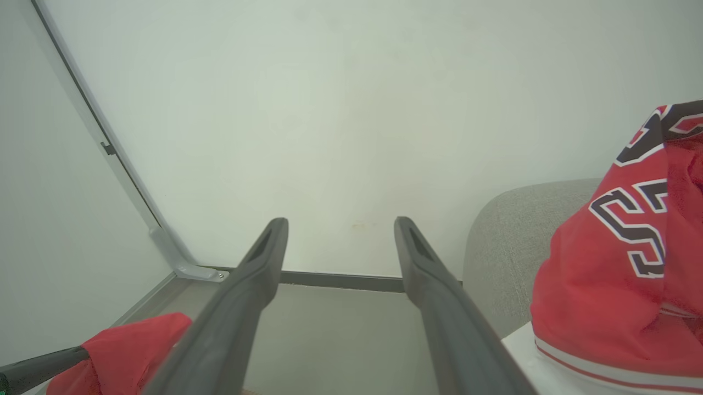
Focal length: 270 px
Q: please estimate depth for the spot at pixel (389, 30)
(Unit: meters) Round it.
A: about 0.42 m
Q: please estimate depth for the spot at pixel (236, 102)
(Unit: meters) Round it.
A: about 0.57 m
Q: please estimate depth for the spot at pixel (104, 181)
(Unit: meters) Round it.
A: about 0.71 m
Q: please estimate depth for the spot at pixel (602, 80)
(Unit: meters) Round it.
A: about 0.37 m
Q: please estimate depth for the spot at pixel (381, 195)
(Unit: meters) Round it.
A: about 0.58 m
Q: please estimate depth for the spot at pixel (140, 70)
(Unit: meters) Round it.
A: about 0.59 m
